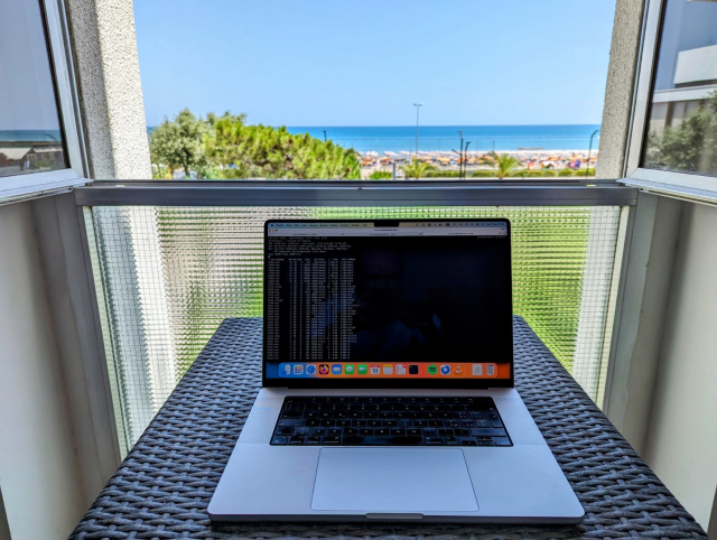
**Question:** Give the depth of the laptop located at column 390, row 383 relative to the camera.
**Answer:** It's roughly 65.6 cm from the lens.

**Question:** Give the depth of the spot at column 536, row 214 relative to the camera.
**Answer:** It's roughly 88.9 cm from the lens.

**Question:** Give the depth of the balcony railing located at column 225, row 269 relative to the camera.
**Answer:** It's roughly 92.2 cm from the lens.

**Question:** Give the depth of the spot at column 616, row 389 relative to the camera.
**Answer:** It's roughly 94.3 cm from the lens.

